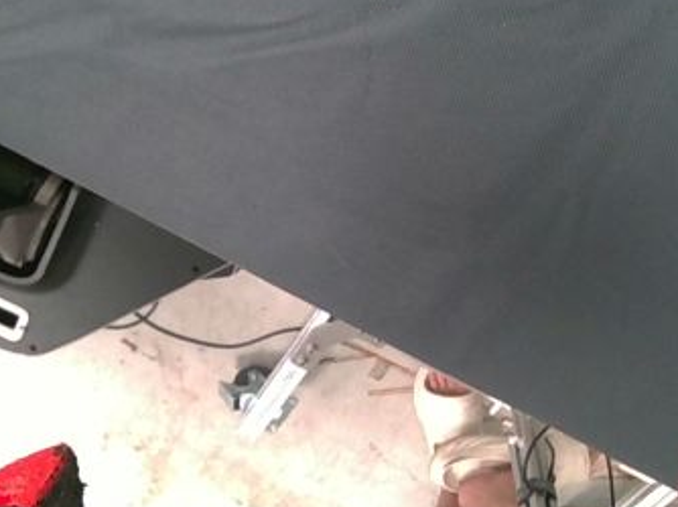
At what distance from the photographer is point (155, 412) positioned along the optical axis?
153.3 centimetres

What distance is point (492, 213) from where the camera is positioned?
0.283m

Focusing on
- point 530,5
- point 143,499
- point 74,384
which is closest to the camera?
point 530,5

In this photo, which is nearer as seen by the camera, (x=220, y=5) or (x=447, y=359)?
(x=220, y=5)

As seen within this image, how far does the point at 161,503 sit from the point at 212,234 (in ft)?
4.938

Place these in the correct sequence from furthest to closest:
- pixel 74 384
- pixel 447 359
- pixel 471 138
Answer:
pixel 74 384 → pixel 447 359 → pixel 471 138

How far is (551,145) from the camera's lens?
10.65 inches

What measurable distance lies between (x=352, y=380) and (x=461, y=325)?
121.2 cm

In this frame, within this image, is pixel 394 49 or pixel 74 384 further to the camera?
pixel 74 384

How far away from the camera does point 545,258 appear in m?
0.291

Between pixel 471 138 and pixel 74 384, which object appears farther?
pixel 74 384

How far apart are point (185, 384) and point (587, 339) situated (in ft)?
4.187

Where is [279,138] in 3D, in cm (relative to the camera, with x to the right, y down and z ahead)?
(-2.1, -4.0, 27.2)

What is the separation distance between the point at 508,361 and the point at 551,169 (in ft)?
0.270

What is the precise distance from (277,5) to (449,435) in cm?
114.9

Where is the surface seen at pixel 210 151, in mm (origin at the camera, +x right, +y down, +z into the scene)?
(-46, -36, 275)

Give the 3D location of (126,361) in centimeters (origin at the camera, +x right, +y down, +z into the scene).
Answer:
(-40.5, 20.7, 147.4)

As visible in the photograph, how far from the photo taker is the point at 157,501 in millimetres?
1649

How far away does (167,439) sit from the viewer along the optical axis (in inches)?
61.65

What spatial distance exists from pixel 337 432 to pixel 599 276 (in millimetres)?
1317

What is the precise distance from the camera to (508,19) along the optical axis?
251mm

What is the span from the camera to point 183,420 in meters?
1.542

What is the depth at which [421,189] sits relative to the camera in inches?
11.00
